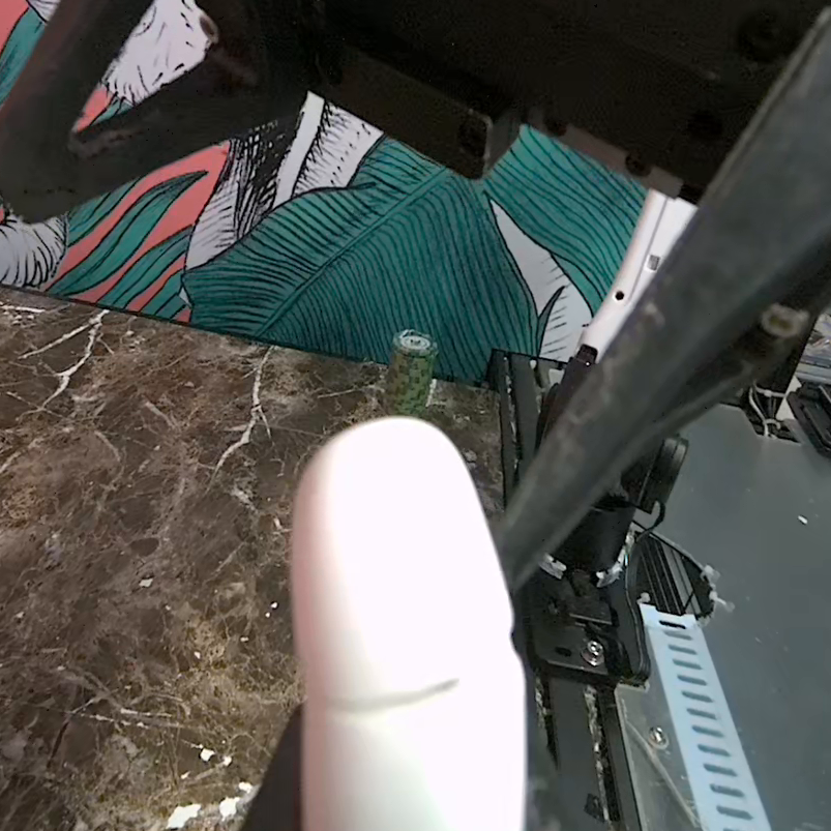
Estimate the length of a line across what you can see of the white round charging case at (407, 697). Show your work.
Physical size ≈ 2.0 cm
Endpoints: (301, 700), (527, 694)
Apparent size = √((527 − 301)² + (700 − 694)²) = 226 px
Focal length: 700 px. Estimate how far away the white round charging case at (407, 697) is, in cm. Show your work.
Depth = focal length × physical size / apparent size = 700 × 2.0 / 226 = 6.2 cm
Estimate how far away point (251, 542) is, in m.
0.474
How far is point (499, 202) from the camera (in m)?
0.728
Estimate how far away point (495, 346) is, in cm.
78.8
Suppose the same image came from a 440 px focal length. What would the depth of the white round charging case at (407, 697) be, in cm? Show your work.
Depth = focal length × physical size / apparent size = 440 × 2.0 / 226 = 3.9 cm
